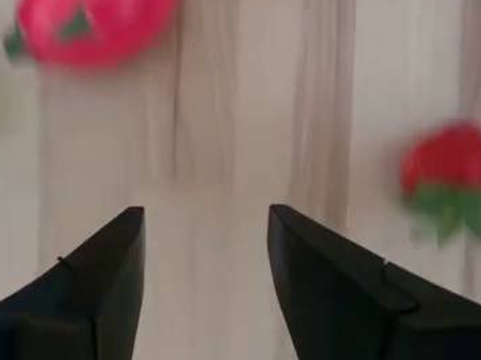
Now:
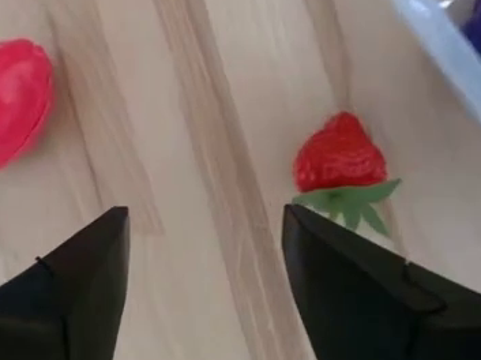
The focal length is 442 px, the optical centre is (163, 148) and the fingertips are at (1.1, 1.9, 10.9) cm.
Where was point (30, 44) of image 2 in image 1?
out of view
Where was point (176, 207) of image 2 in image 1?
[254, 165]
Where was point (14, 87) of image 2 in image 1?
out of view
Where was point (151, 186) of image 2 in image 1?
[236, 134]
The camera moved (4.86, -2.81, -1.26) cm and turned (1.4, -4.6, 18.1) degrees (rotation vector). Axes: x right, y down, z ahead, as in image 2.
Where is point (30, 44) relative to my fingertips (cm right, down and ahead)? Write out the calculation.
In image 1: out of view, so can't triangulate
Depth by eye: about 18.5 cm
Right of the camera = (x - centre x) * depth / focal length = (30 - 163) * 18.5 / 442 = -5.6 cm
Down from the camera = (y - centre y) * depth / focal length = (44 - 148) * 18.5 / 442 = -4.4 cm
From the fingertips = (right, down, depth) - fingertips = (-5.6, -4.4, 18.5) - (1.1, 1.9, 10.9) = (-6.7, -6.3, 7.6) cm
Would closing now pinch that exact spot? no
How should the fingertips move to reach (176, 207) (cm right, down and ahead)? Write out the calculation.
In image 1: (254, 165)
Lens distortion: small
With the camera's turn undone = (254, 165) rotated by (-1.4, 4.6, -18.1) degrees = (294, 141)
Shift in x = 294 - 176 = 118 px
Pixels from centre = 294 - 163 = 131 px
Depth = (focal length * move right - pixels from centre * move ahead) / shift = (442 * 4.86 - 131 * (-1.26)) / 118 = (2148.12 - (-165.06)) / 118 = 2313.18 / 118 = 19.6 cm
Right of the camera = (x - centre x) * depth / focal length = (176 - 163) * 19.6 / 442 = 0.6 cm
Down from the camera = (y - centre y) * depth / focal length = (207 - 148) * 19.6 / 442 = 2.6 cm
From the fingertips = (right, down, depth) - fingertips = (0.6, 2.6, 19.6) - (1.1, 1.9, 10.9) = (-0.5, 0.7, 8.7) cm
Would closing now pinch that exact spot? no
